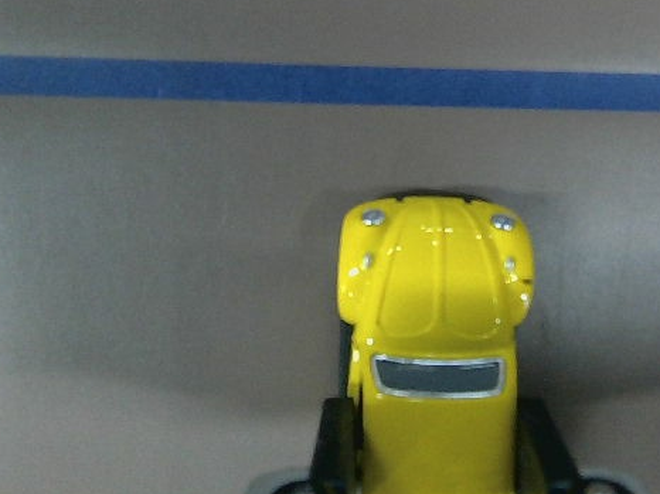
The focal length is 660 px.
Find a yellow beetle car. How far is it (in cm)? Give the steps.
Position in the image: (436, 309)
Edges: (347, 364), (517, 364)
Span in pixels = 517 − 347 = 170 px
Physical span ≈ 3.8 cm
Distance from the camera = focal length × physical span ÷ span in pixels = 660 × 3.8 ÷ 170 = 14.8 cm
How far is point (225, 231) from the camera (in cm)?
17.8
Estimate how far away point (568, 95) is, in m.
0.179
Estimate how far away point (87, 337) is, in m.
0.179
